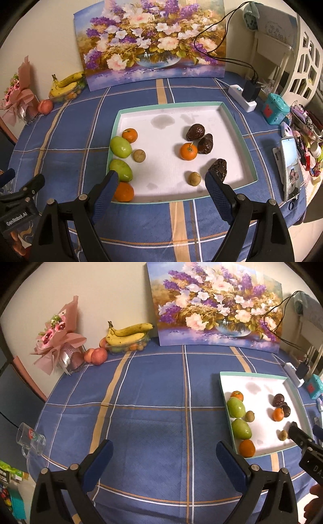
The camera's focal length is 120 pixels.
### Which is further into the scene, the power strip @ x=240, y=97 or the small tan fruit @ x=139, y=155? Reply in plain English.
The power strip is deeper.

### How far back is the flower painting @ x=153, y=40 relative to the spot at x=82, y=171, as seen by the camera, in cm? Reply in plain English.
The gap is 9.3 centimetres.

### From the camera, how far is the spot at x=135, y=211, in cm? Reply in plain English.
It's roughly 19.6 centimetres from the lens.

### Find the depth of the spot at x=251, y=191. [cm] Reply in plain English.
Looks like 19.2 centimetres.

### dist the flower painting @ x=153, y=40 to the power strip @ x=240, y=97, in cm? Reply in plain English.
roughly 35.7 centimetres

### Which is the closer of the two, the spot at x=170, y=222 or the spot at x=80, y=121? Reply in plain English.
The spot at x=170, y=222 is in front.

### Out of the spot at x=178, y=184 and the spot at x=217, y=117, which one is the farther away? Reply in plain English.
The spot at x=217, y=117 is the farther one.

